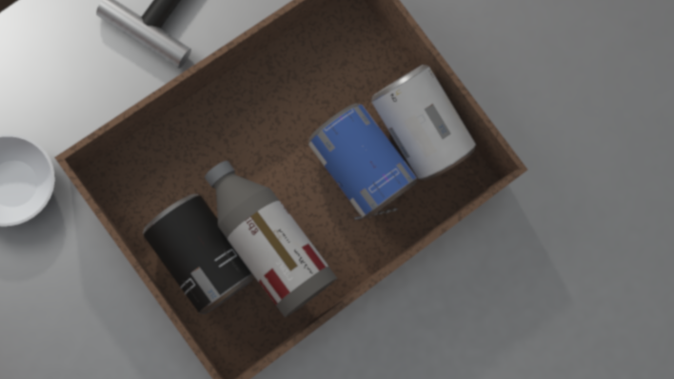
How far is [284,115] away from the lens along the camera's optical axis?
96.5cm

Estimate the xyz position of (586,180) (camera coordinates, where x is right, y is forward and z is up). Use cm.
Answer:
(29.7, 99.7, 1.1)

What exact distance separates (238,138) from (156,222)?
0.495ft

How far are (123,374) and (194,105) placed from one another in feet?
1.009

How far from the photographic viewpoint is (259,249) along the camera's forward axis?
839mm

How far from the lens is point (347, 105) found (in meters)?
0.976

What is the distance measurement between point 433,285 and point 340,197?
14.6 cm

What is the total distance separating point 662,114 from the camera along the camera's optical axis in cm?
102.2

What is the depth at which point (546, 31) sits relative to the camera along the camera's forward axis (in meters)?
1.022

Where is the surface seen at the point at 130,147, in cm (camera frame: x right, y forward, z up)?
(-23.1, 93.9, 4.7)

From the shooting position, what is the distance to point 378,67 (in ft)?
3.239

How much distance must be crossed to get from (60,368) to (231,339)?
18.4 centimetres

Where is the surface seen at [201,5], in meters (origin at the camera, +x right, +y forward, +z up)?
(-0.158, 0.978, 0.215)

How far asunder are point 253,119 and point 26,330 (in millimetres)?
338

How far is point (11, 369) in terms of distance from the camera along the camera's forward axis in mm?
889

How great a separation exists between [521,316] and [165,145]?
45.0 cm

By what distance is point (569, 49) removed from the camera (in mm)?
1022

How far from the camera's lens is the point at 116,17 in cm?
93.9
